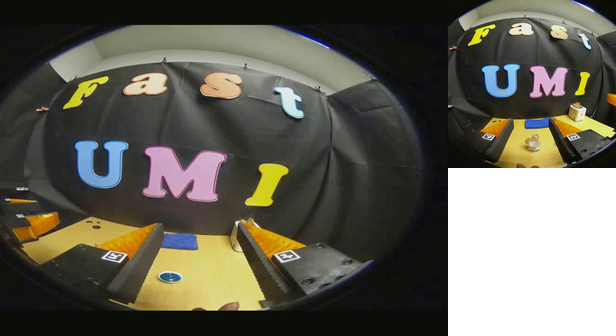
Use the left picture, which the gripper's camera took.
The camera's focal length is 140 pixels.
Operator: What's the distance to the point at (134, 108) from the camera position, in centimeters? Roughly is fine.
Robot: about 52 cm
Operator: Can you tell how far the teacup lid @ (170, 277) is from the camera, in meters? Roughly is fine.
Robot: about 0.33 m
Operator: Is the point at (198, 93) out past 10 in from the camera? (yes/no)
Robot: yes
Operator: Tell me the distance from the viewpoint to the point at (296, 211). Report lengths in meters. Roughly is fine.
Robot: about 0.75 m
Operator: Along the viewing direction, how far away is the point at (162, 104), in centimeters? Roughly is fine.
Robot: about 55 cm
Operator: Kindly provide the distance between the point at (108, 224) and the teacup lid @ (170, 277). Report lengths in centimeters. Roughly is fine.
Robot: about 60 cm
